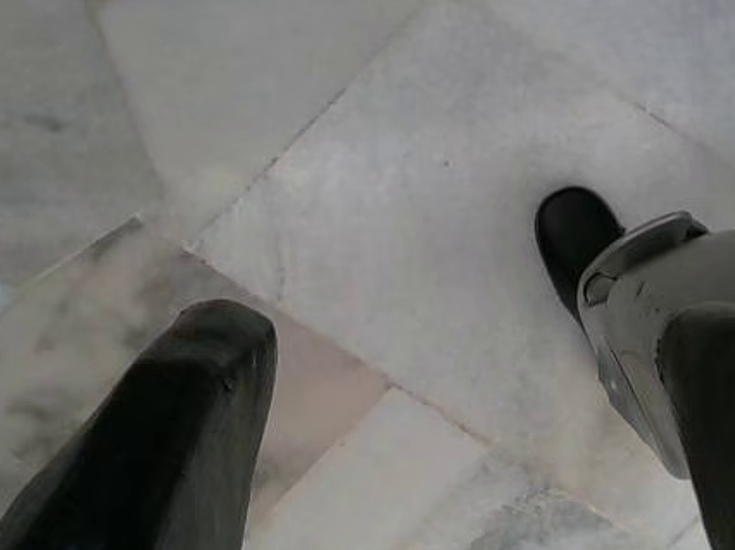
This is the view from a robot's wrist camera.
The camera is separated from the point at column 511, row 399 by 63.0 cm.
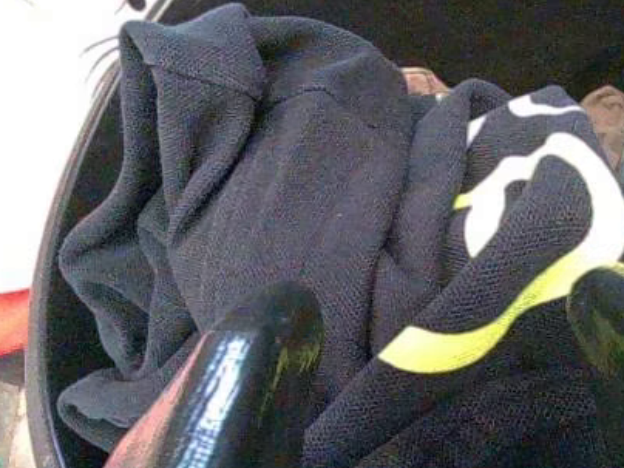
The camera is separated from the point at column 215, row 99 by 15.7 cm.
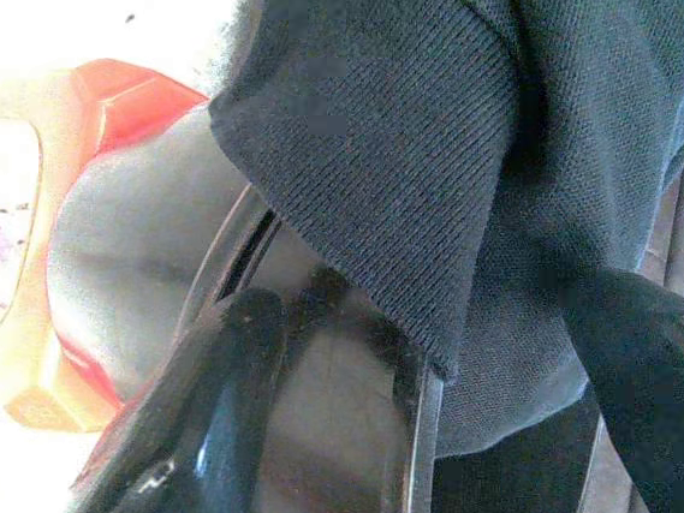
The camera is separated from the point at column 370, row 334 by 8.7 cm.
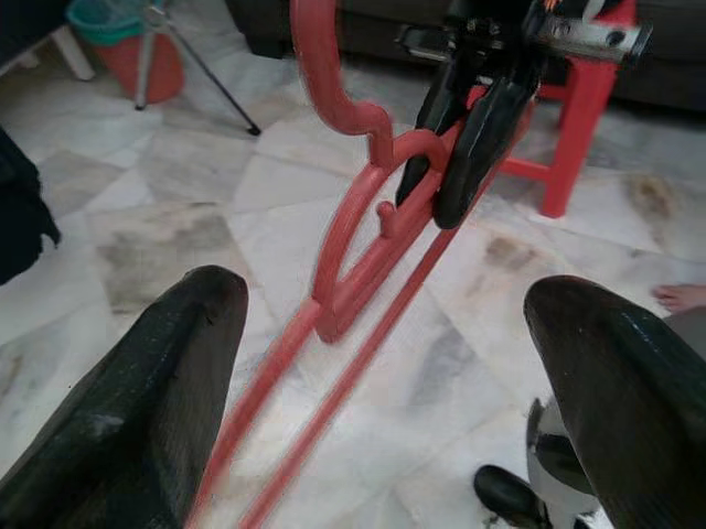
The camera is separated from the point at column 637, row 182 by 112.4 cm.
